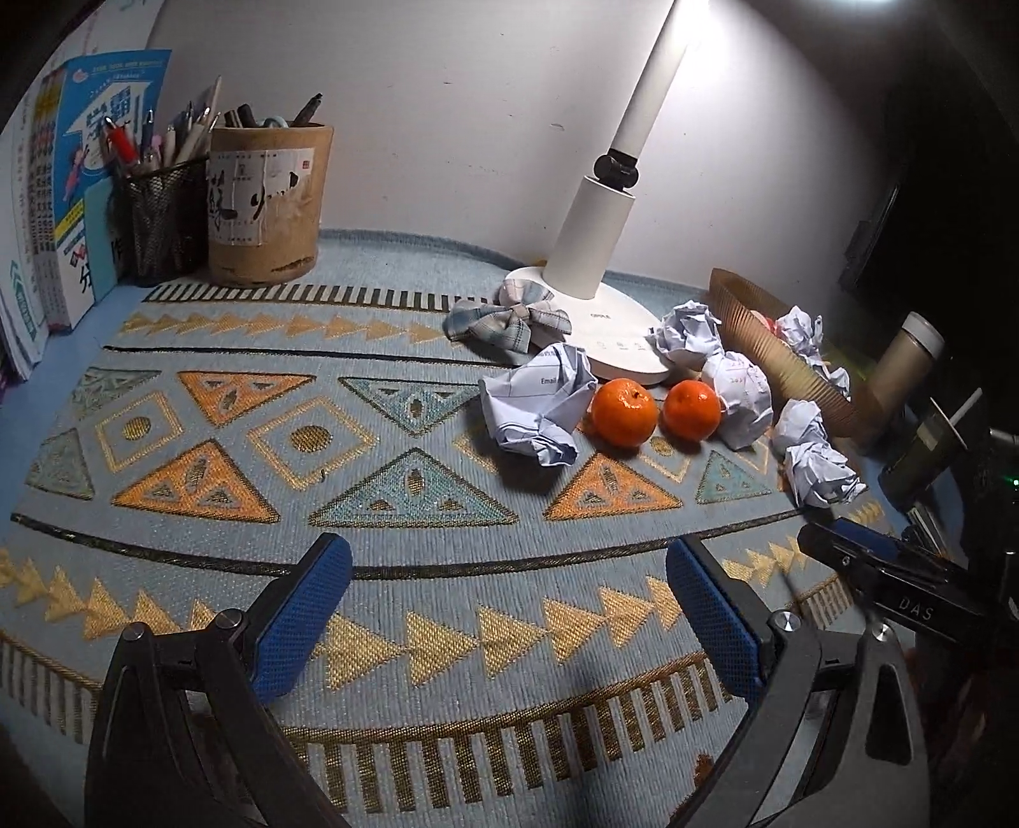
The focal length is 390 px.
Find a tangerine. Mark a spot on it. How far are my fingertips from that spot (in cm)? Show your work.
Where the fingertips would meet: at (503, 524), depth ≈ 13.1 cm
Tangerine: at (624, 412), depth ≈ 20.4 cm
Forward = object depth - fingertip depth = 20.4 - 13.1 = 7.3 cm
Right of the fingertips ≈ 6.5 cm
Down from the fingertips ≈ -4.1 cm
Total distance = √(forward² + right² + down²) = √(7.3² + 6.5² + (-4.1)²) = 10.6 cm
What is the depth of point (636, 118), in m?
0.217
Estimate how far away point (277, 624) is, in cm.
6.3
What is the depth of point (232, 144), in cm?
15.6
